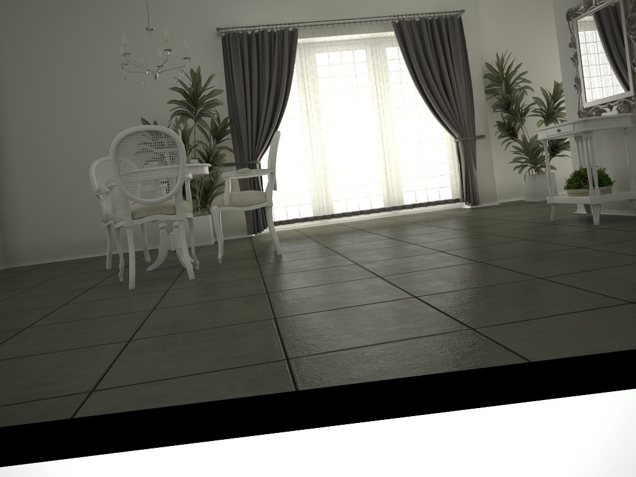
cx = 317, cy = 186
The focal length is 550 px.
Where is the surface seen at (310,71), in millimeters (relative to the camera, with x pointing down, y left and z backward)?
(-1513, 94, -7182)

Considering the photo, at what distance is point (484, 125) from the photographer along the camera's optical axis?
24.9ft

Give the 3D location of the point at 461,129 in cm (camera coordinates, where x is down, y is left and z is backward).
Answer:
(-76, -190, -725)

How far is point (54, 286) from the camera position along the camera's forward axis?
430cm

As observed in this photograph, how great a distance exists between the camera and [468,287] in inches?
96.0

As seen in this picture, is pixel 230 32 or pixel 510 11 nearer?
pixel 230 32

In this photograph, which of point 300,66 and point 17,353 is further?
point 300,66

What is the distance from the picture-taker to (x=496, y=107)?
7312 mm

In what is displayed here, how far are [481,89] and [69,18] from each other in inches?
215

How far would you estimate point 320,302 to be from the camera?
251cm

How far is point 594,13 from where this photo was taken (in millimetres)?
4520

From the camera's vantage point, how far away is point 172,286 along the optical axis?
3526 millimetres

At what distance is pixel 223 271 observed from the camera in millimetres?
3992

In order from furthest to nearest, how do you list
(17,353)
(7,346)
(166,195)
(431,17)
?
1. (431,17)
2. (166,195)
3. (7,346)
4. (17,353)

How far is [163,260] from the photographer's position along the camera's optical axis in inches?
180

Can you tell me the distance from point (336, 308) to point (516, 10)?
7046 millimetres

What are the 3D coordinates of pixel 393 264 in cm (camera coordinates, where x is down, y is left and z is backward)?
(48, -46, -337)

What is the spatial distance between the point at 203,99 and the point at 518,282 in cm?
473

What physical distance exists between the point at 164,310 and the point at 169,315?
0.16 m

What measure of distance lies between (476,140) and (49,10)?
576 centimetres

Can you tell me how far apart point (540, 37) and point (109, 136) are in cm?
619

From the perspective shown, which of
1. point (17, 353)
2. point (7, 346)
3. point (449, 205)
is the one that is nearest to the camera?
point (17, 353)

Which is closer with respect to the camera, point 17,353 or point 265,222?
point 17,353
